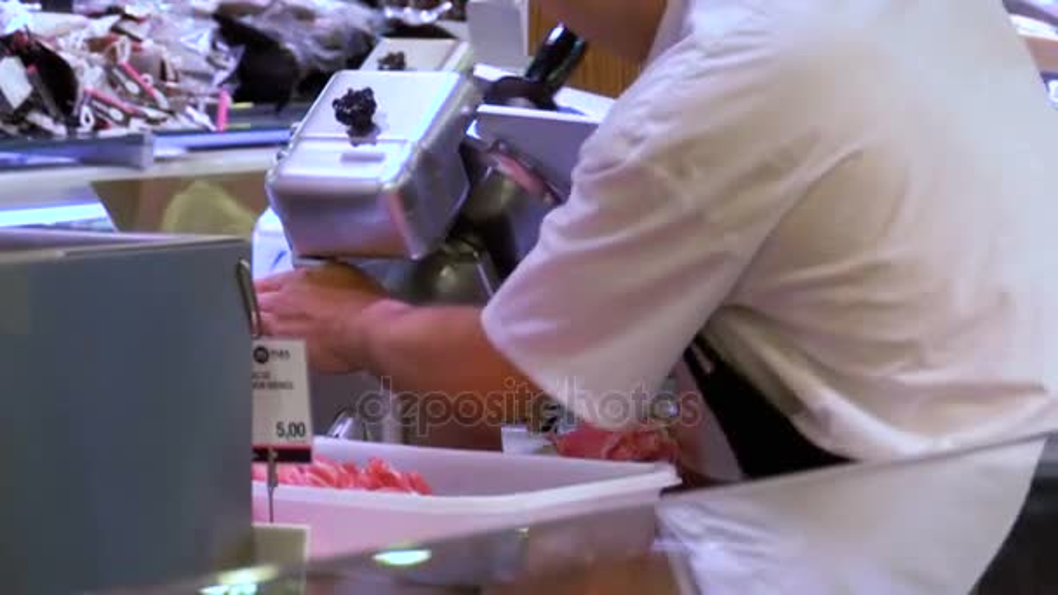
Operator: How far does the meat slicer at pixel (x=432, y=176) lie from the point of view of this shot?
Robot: 6.3 ft
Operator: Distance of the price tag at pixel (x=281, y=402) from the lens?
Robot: 5.4 ft
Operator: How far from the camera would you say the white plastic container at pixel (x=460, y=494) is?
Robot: 6.1 ft
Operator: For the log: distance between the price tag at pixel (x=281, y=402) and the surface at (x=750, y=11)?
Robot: 1.6 ft
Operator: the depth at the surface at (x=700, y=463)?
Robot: 6.3 ft
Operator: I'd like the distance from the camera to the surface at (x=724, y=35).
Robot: 5.7 ft
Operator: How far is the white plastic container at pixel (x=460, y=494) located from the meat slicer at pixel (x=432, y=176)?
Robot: 0.9 ft
